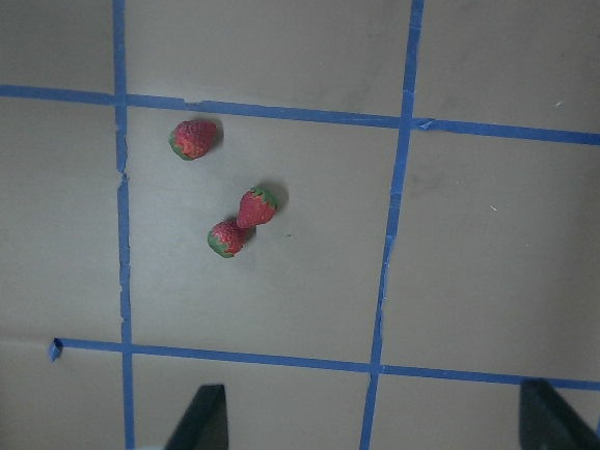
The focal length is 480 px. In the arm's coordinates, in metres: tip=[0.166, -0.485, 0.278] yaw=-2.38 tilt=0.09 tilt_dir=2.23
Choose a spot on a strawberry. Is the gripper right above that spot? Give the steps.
Strawberry: pixel (260, 205)
Spot straight below the gripper: (352, 224)
Error right in the image ~ -0.077 m
Error up in the image ~ 0.024 m
Image right, in the arm's axes = (cos(yaw), sin(yaw)) = (cos(-2.38), sin(-2.38)) = (-0.724, -0.690)
Image up, in the arm's axes = (-sin(yaw), cos(yaw)) = (0.690, -0.724)
Move = error right * image right + error up * image up = -0.077 * (-0.724, -0.690) + 0.024 * (0.690, -0.724) = (0.072, 0.036) m
Target = tip + move = (0.166, -0.485) + (0.072, 0.036) = (0.238, -0.449) m
Length of the move = sqrt(0.072**2 + 0.036**2) = 0.080 m
Lined up (within 0.02 m)? 0.080 >= 0.02, so no
